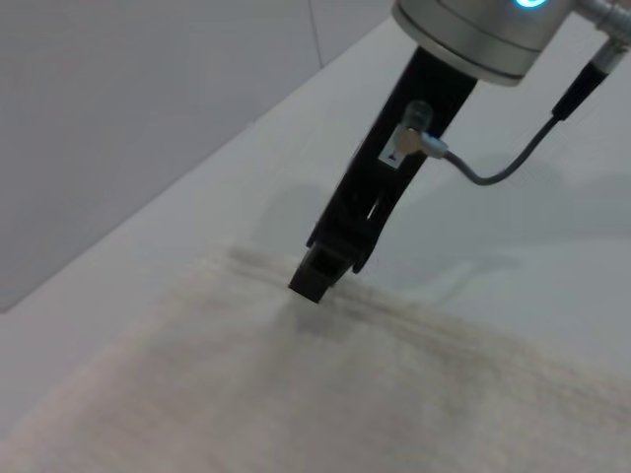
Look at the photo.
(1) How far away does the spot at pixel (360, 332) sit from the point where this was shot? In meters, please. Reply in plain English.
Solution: Looking through the camera, the spot at pixel (360, 332) is about 0.32m away.
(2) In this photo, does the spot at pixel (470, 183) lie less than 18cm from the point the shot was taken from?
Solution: No.
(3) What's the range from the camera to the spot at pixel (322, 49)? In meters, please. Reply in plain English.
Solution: In camera coordinates, the spot at pixel (322, 49) has a depth of 0.59m.
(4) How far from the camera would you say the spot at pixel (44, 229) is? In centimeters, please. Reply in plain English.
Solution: The depth of the spot at pixel (44, 229) is 40cm.
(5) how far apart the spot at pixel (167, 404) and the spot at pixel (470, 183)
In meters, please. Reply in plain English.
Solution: Going straight from the spot at pixel (167, 404) to the spot at pixel (470, 183) covers 0.24m.
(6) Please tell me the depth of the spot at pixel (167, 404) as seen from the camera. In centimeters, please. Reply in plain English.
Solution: The range from the camera to the spot at pixel (167, 404) is 31cm.
